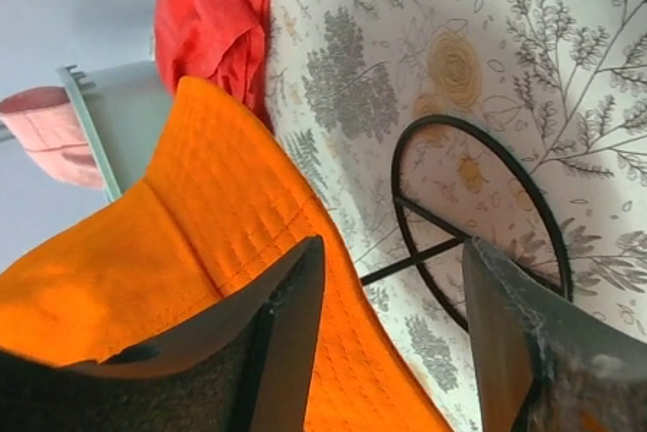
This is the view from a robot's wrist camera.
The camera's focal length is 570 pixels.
I need to know whether the pink hat is narrow enough for fingers that open to 8 cm. Is it?
Options: No | Yes
Yes
Picture the camera frozen in place: which way must the pink hat move to reach the horizontal centre of the image?
Options: left | right
right
